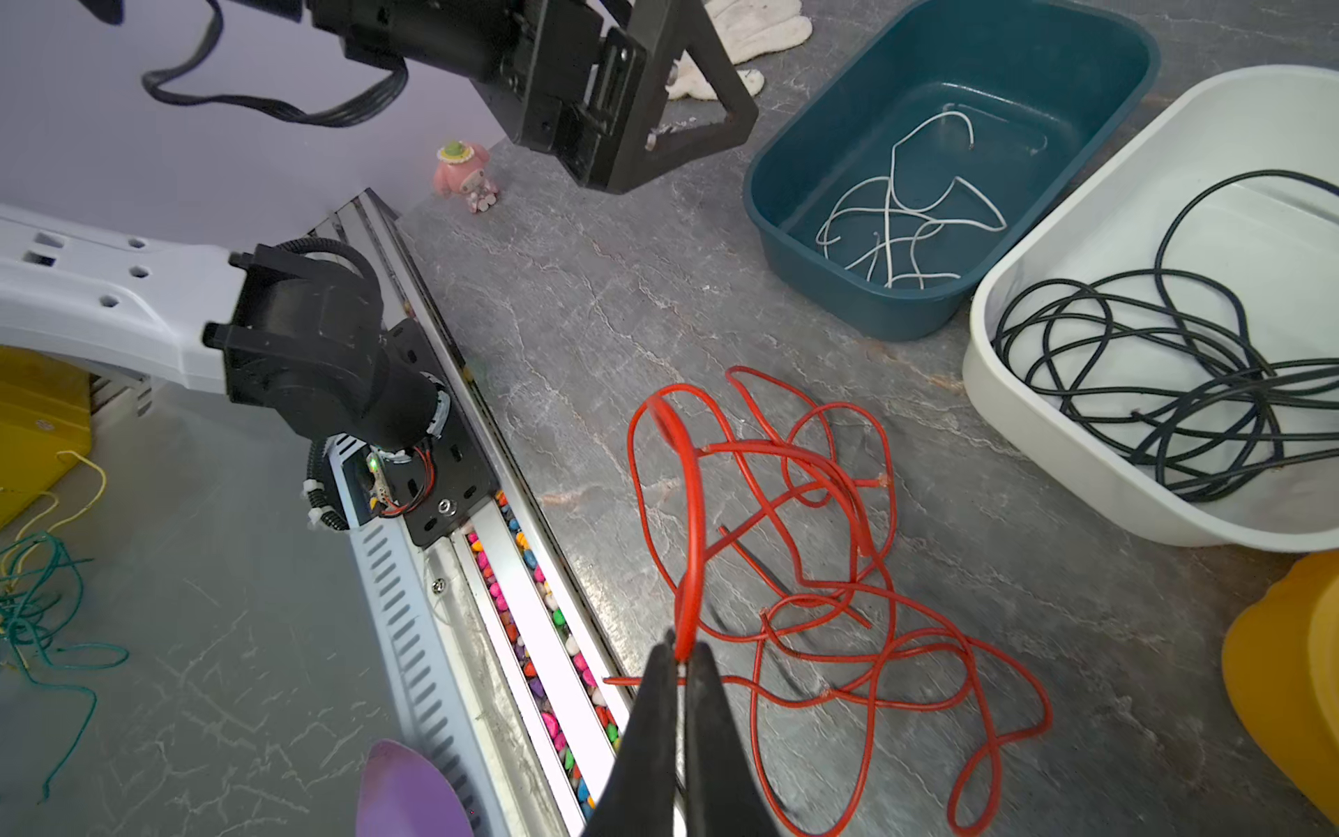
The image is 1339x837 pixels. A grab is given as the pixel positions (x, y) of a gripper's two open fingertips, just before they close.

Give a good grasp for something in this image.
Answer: [[432, 209], [501, 148]]

